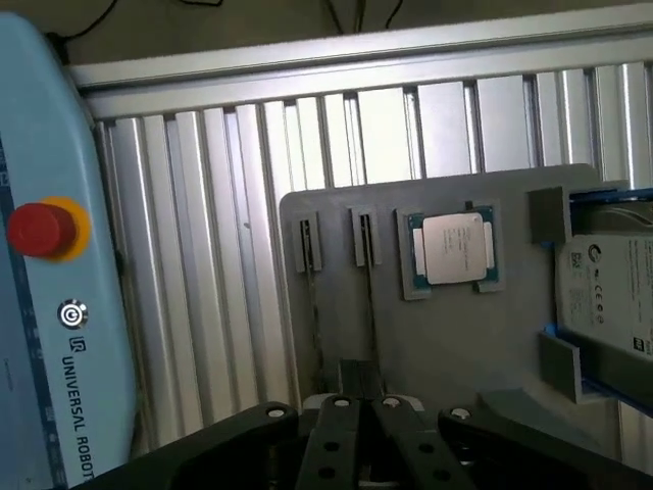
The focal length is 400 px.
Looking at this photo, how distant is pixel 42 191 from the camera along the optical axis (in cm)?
22.4

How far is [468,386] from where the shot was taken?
0.27 metres

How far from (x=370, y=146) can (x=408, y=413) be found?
0.642 feet

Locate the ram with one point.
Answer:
[369, 306]

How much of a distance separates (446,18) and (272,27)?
1.526ft

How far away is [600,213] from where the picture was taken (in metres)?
0.21

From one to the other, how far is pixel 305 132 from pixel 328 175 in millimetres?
32

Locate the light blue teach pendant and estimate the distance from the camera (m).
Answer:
(51, 153), 0.223 m

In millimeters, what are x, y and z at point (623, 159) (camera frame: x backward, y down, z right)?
(-267, -60, 200)

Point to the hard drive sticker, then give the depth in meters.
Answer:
(612, 296), 0.206 meters

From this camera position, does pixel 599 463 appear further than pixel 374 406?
No

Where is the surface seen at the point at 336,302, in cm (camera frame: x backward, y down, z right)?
(-26.2, 3.5, 0.7)

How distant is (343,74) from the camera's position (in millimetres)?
262

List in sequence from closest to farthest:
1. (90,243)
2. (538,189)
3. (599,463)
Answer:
(599,463), (90,243), (538,189)

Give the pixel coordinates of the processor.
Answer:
[452, 248]

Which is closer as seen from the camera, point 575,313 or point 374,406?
point 374,406

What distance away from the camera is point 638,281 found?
0.19m

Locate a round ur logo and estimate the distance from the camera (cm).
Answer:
(71, 313), 22.9 cm

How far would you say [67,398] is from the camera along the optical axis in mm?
232

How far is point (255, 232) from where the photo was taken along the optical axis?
0.880 ft

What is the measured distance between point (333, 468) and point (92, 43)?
1.38m

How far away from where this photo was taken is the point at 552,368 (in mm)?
250

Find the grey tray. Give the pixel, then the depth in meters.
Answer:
(459, 347), 0.264 meters
